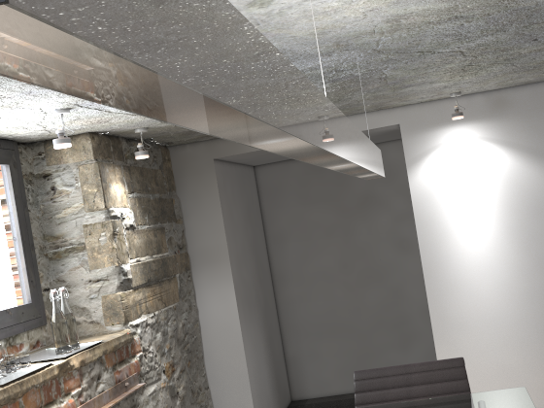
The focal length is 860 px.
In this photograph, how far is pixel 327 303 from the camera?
23.6 ft

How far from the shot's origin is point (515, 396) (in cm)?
324

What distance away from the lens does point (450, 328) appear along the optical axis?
18.6 ft

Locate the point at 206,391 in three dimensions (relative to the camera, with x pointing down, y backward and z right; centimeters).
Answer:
(127, -586, -44)

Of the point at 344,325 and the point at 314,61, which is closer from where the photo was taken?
the point at 314,61

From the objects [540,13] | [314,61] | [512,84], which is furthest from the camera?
[512,84]

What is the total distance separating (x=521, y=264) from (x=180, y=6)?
5.24 meters

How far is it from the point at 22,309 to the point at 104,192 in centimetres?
75

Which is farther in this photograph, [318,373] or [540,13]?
[318,373]

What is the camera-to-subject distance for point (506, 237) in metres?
5.60

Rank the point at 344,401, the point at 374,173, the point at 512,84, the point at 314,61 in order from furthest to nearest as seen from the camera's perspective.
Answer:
the point at 344,401 > the point at 512,84 > the point at 314,61 > the point at 374,173

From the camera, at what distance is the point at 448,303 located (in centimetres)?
567

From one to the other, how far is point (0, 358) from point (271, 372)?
11.2 feet

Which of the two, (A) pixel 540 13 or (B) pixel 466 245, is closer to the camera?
(A) pixel 540 13

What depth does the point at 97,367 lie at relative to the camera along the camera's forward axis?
163 inches

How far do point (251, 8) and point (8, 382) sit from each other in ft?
5.75

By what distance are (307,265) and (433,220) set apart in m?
1.77

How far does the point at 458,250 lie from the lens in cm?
566

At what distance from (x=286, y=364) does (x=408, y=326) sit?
108 centimetres

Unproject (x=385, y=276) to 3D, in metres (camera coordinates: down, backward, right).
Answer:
(0.60, -7.10, 0.94)

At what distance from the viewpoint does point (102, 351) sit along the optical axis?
4.21 metres

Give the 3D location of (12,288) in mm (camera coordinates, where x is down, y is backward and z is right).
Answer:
(415, -4320, -1275)

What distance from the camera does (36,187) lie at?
4.71m
